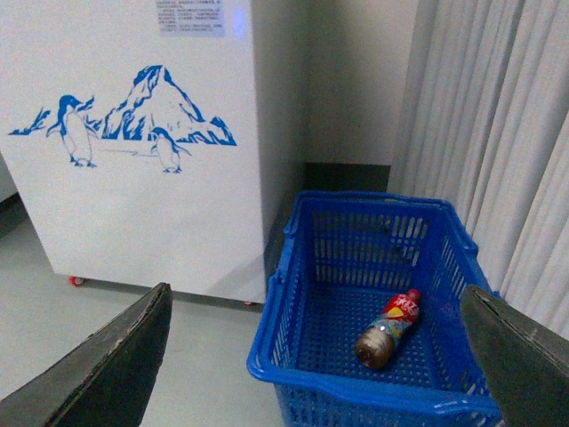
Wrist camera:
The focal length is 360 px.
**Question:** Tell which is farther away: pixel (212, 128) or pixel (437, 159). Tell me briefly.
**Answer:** Pixel (437, 159) is deeper.

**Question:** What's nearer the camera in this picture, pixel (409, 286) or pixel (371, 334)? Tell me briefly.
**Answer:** Should be pixel (371, 334).

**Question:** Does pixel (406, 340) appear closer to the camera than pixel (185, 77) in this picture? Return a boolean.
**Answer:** false

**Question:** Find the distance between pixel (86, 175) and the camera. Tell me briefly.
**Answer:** Roughly 64.2cm from the viewpoint.

